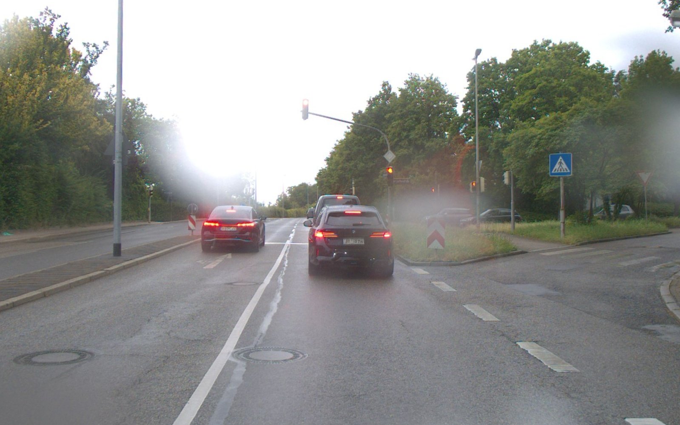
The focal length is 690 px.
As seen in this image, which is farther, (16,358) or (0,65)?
(0,65)

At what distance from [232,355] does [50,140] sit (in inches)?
1334

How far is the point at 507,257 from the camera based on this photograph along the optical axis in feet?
67.4

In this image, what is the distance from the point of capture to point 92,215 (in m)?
45.2

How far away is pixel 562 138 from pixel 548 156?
97 cm

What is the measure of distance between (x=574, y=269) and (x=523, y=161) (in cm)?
1359

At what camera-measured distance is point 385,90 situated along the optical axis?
260 ft

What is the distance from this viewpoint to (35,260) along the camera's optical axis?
19172 millimetres

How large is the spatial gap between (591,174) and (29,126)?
27373 millimetres

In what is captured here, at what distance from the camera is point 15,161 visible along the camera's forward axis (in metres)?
33.2

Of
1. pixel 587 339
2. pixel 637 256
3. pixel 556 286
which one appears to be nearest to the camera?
pixel 587 339

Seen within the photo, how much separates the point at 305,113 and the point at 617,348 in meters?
23.4

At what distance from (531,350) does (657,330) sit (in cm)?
249

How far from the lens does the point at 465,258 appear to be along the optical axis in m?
18.4

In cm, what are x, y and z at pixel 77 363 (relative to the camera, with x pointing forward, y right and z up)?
(688, -263, -144)

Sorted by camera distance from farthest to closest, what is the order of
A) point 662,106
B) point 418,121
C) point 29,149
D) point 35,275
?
point 418,121 → point 662,106 → point 29,149 → point 35,275

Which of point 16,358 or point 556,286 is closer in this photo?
point 16,358

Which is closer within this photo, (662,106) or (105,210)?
(105,210)

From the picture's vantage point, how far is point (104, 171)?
166 feet

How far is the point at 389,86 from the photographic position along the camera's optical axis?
78854 millimetres

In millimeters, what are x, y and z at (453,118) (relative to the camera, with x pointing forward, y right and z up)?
(71106, 11728, 9312)

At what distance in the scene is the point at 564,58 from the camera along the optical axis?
53892 millimetres

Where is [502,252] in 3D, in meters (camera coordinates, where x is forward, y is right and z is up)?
(20.76, 4.92, -1.15)
